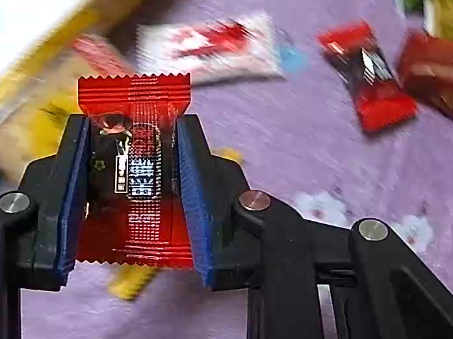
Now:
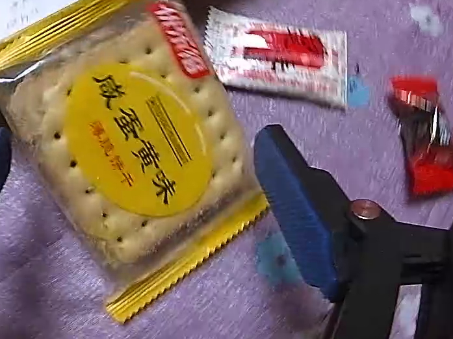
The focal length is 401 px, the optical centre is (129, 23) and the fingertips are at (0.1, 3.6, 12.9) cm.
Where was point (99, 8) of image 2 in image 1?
[38, 58]
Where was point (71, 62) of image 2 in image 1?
[28, 104]
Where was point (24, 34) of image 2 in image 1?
out of view
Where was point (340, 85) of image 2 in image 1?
[272, 58]
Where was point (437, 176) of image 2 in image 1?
[385, 110]
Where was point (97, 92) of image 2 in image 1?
[51, 123]
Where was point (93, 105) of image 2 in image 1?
[47, 131]
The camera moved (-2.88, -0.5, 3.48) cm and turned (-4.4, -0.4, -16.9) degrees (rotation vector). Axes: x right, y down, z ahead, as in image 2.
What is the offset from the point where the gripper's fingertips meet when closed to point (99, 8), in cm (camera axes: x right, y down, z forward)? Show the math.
In image 1: (38, 58)
Lens distortion: small
With the camera's turn undone = (38, 58) rotated by (4.4, 0.4, 16.9) degrees = (39, 0)
Disparity in x = 39 - 99 = -60 px
Pixels from centre = 39 - 129 = -90 px
Depth = (focal length * move right - pixels from centre * move ahead) / disparity = (401 * (-2.88) - (-90) * 3.48) / (-60) = (-1154.88 - (-313.2)) / (-60) = -841.68 / (-60) = 14.0 cm
Right of the camera = (x - centre x) * depth / focal length = (99 - 129) * 14.0 / 401 = -1.0 cm
Down from the camera = (y - centre y) * depth / focal length = (8 - 23) * 14.0 / 401 = -0.5 cm
From the fingertips = (right, down, depth) - fingertips = (-1.0, -0.5, 14.0) - (0.1, 3.6, 12.9) = (-1.1, -4.1, 1.1) cm
Would closing now pinch that exact spot? no
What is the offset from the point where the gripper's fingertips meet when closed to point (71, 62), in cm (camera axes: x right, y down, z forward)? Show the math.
In image 1: (28, 104)
Lens distortion: too large to triangulate
Estimated depth ≈ 12.5 cm
Right of the camera = (x - centre x) * depth / focal length = (71 - 129) * 12.5 / 401 = -1.8 cm
Down from the camera = (y - centre y) * depth / focal length = (62 - 23) * 12.5 / 401 = 1.2 cm
From the fingertips = (right, down, depth) - fingertips = (-1.8, 1.2, 12.5) - (0.1, 3.6, 12.9) = (-1.9, -2.4, -0.4) cm
Would closing now pinch that exact spot? no
